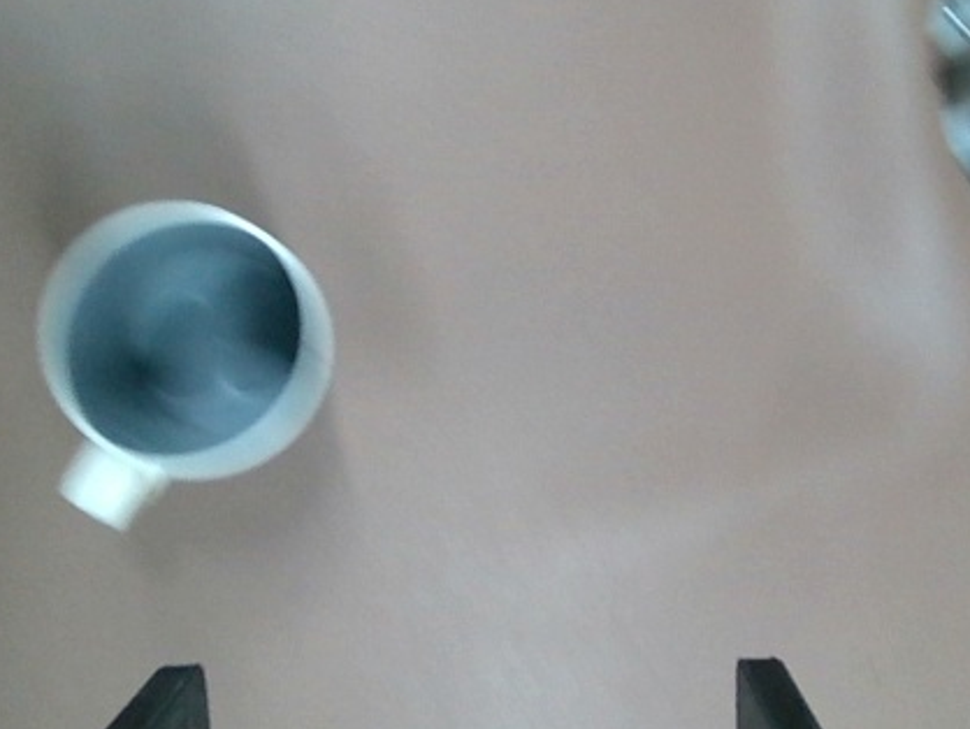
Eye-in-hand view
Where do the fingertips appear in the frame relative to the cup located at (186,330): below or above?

below

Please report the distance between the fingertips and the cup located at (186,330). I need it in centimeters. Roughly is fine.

24 centimeters

